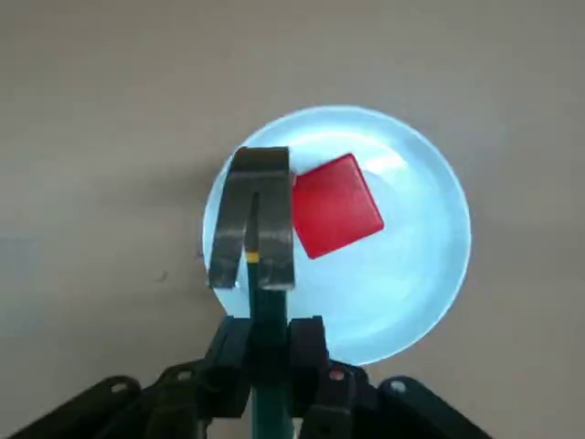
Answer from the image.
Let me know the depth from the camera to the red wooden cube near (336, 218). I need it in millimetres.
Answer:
207 millimetres
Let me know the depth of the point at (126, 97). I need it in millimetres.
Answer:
258 millimetres
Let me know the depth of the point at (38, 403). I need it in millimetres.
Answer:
301 millimetres
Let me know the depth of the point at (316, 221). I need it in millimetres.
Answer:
208 millimetres
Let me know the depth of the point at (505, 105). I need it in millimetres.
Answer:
243 millimetres
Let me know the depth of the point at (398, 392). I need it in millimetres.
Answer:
95 millimetres
